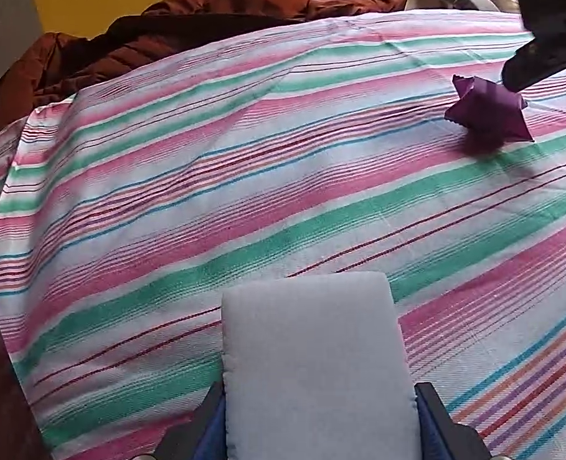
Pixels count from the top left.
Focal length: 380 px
- What's the 3D distance the spot at pixel (281, 276) to the spot at pixel (545, 267)?
Options: 22 cm | 12 cm
- 12 cm
- Can you measure the spot at pixel (287, 236) to the spot at pixel (8, 211)?
Options: 4 cm | 21 cm | 7 cm | 13 cm
- 21 cm
- If I'm looking through this camera, how far away is the spot at pixel (545, 267)?
Options: 30 cm | 15 cm | 60 cm | 7 cm
- 15 cm
- I want to know how far the spot at pixel (8, 211) is from the camera.
Options: 23 cm | 37 cm | 59 cm
- 23 cm
- Give me the depth of the spot at pixel (302, 42).
Options: 34 cm | 65 cm
- 34 cm
- Identify whichever of the spot at pixel (281, 276) and the spot at pixel (562, 402) lies farther from the camera.
Options: the spot at pixel (281, 276) | the spot at pixel (562, 402)
- the spot at pixel (281, 276)
- what depth is the spot at pixel (287, 236) at
Options: 30 cm | 50 cm | 10 cm | 17 cm
- 17 cm
